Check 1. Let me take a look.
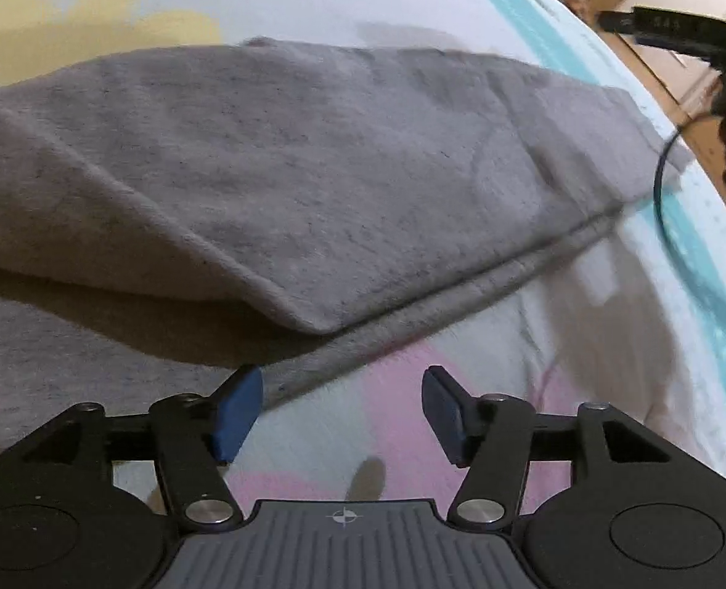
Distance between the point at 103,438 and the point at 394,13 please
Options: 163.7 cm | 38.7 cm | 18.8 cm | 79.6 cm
38.7 cm
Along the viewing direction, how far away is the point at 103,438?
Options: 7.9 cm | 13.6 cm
7.9 cm
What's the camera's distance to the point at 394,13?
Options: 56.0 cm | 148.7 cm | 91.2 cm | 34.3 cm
34.3 cm
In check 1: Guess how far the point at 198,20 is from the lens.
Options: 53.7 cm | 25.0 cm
25.0 cm
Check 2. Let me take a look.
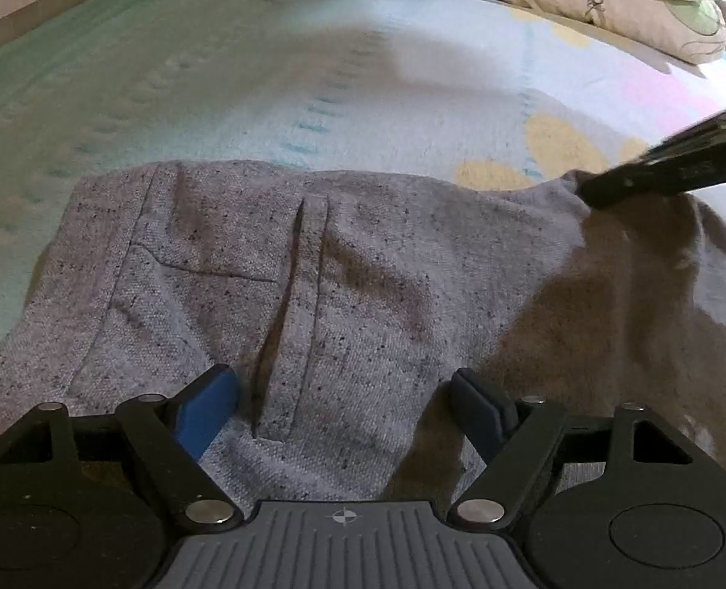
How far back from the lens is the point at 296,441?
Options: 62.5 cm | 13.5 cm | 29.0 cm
13.5 cm
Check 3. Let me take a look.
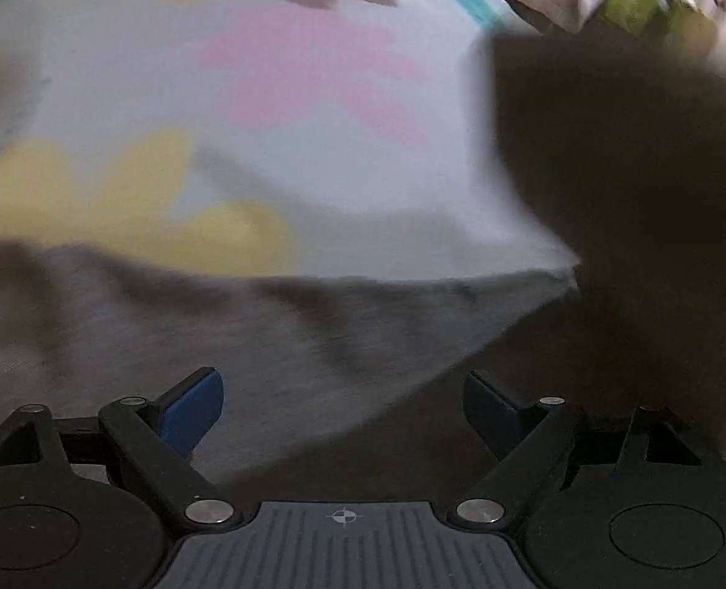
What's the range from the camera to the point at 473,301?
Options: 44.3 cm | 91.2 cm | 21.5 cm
21.5 cm
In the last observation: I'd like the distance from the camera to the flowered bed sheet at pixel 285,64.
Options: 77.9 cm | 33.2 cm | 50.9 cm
33.2 cm
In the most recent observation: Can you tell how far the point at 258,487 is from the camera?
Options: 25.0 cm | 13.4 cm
13.4 cm
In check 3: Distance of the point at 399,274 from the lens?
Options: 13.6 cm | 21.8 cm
21.8 cm
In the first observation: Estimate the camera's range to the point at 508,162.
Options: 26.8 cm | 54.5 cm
26.8 cm
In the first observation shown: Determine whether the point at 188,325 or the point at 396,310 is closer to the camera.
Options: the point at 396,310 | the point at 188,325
the point at 188,325
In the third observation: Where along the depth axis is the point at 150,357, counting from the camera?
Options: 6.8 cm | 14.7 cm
14.7 cm
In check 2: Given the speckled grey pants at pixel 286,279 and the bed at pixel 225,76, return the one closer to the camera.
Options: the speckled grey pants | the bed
the speckled grey pants
